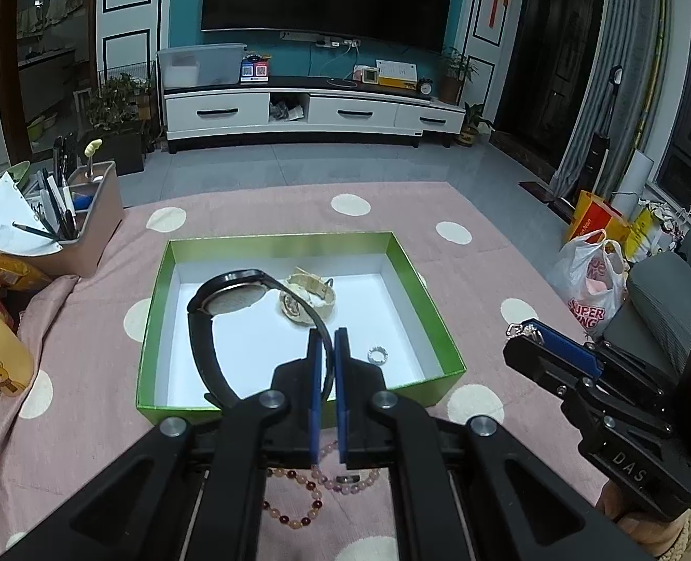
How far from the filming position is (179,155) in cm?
155.5

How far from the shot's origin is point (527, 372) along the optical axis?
14.2 centimetres

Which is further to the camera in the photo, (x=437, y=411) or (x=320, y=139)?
(x=320, y=139)

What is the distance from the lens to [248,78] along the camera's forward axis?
1.483m

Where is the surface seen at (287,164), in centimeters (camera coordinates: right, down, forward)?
(-30.9, -62.3, 161.9)

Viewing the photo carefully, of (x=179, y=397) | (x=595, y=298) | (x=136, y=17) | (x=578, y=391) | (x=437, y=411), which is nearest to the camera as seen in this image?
(x=578, y=391)

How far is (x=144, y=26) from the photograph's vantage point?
112.8 cm

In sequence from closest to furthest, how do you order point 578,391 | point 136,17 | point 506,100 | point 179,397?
point 578,391, point 179,397, point 136,17, point 506,100

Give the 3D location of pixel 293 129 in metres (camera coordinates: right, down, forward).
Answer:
(-0.304, -0.894, 1.729)

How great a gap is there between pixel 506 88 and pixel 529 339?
305.4 centimetres

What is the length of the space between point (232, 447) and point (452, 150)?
2566mm

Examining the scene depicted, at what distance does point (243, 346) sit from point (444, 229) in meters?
0.407

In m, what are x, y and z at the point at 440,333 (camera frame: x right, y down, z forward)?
(0.093, 0.052, 0.300)

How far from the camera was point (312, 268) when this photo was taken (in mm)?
402

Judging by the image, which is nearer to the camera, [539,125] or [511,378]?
[511,378]

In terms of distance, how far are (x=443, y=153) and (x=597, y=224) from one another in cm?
130.7

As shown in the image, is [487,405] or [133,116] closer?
[487,405]

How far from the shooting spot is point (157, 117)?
144.2 cm

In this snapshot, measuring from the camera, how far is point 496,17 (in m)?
1.715

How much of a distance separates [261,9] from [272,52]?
32.1cm

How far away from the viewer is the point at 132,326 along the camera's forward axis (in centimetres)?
31.0

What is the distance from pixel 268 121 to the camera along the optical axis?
1.648m

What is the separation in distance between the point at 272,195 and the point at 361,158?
4.671ft
